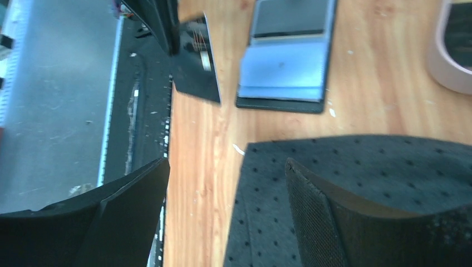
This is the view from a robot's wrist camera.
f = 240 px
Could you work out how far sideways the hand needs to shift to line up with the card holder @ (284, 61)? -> Right by 6.2 cm
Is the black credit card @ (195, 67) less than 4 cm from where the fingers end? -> No
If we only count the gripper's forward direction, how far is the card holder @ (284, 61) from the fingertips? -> 15.4 cm
